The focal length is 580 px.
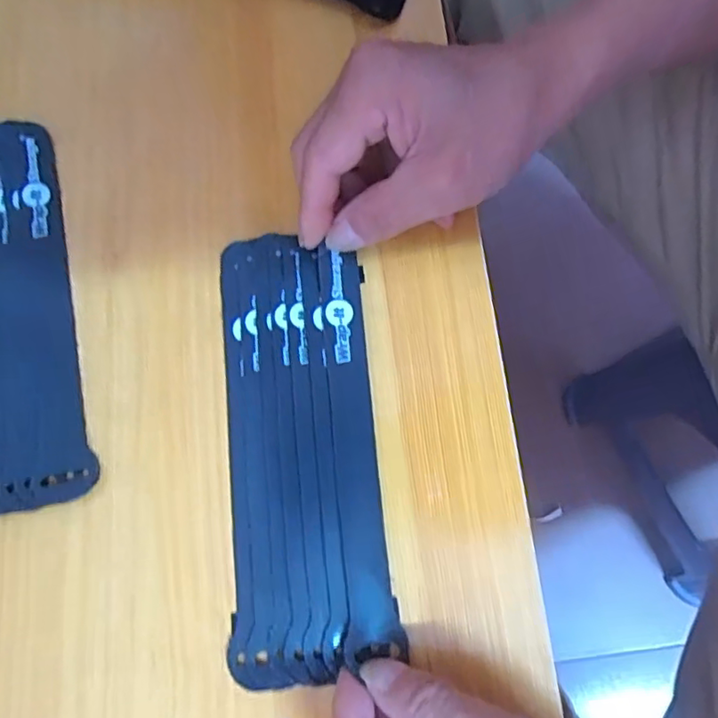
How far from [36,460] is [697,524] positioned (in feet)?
2.46

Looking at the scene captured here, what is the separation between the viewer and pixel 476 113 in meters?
0.23

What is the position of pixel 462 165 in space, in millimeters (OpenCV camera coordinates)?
(42, -78, 233)

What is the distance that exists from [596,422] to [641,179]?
376 mm

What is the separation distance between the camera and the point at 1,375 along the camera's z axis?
0.913ft

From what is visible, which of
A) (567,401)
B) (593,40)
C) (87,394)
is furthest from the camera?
(567,401)

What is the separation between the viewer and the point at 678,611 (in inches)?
27.13

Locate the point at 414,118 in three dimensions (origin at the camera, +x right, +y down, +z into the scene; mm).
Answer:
(22, -96, 230)

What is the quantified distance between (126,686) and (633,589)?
65.6cm

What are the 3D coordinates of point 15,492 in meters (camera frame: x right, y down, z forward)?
(-0.152, 0.059, 0.254)

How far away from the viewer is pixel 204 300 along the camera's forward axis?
0.28 m

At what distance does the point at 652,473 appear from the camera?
2.201 feet

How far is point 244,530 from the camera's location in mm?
260

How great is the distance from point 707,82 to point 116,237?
14.01 inches

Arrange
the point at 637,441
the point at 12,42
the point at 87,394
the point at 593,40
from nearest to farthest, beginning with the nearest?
the point at 593,40 → the point at 87,394 → the point at 12,42 → the point at 637,441

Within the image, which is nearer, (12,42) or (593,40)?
(593,40)

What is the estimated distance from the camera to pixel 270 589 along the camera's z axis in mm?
250

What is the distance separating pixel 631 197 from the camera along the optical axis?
1.290 ft

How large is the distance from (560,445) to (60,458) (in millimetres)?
591

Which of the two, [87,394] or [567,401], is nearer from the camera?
[87,394]

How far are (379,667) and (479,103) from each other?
0.23 metres

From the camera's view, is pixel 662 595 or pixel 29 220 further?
pixel 662 595

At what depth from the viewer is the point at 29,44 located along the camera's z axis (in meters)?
0.42
